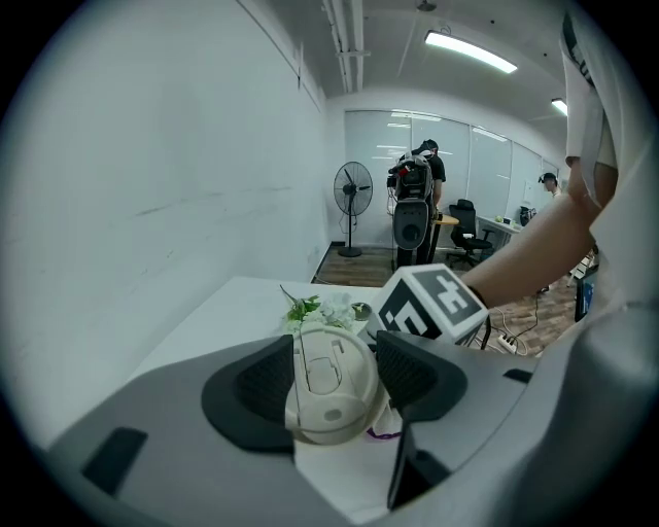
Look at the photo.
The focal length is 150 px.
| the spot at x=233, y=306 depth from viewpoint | 0.419 m |
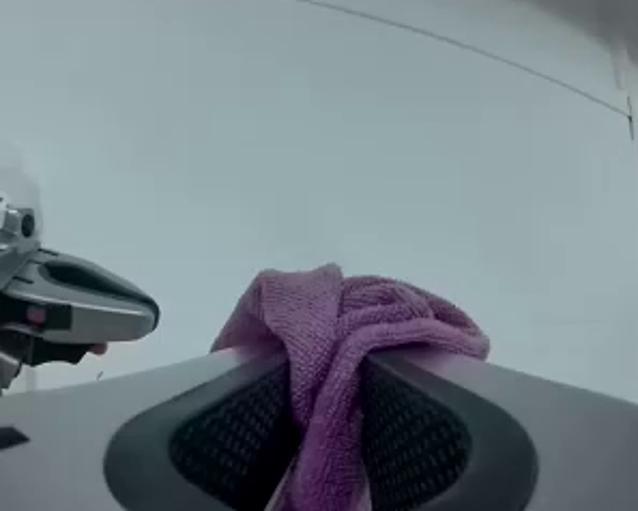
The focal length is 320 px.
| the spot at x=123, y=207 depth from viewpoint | 0.902 m |
